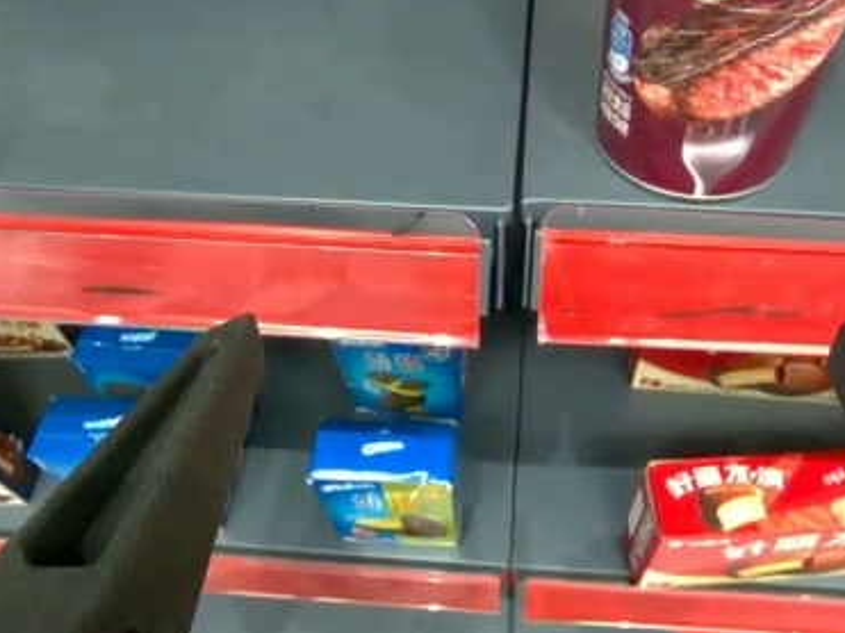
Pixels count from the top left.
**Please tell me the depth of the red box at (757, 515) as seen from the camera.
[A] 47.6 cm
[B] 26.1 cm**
A

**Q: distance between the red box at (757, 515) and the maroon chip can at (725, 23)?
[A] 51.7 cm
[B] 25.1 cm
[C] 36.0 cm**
C

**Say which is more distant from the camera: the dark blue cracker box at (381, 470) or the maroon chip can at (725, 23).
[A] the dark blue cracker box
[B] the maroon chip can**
A

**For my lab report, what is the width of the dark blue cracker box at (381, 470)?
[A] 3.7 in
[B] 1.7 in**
A

